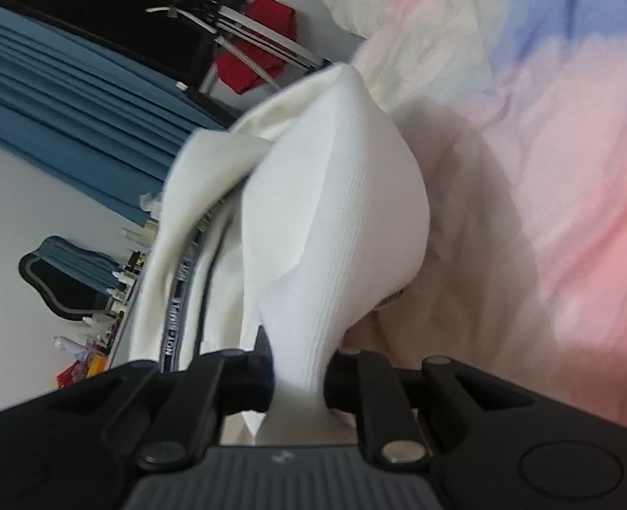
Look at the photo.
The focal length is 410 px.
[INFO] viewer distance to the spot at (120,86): 172 centimetres
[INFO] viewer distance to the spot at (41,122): 191 centimetres
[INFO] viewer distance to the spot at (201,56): 176 centimetres
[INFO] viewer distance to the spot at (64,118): 187 centimetres
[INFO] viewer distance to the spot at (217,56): 151 centimetres
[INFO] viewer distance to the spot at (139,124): 186 centimetres
